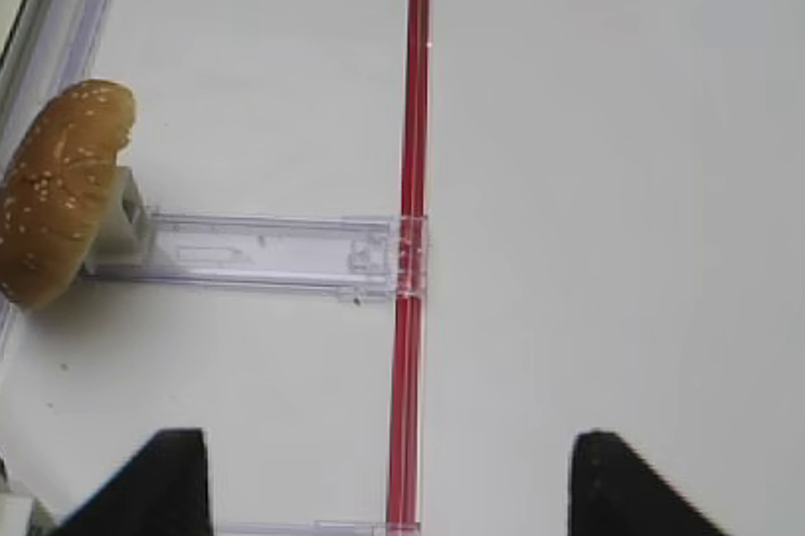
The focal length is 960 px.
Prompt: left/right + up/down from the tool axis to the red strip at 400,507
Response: Right by 5 millimetres; down by 141 millimetres.

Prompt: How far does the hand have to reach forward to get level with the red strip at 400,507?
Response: 185 millimetres.

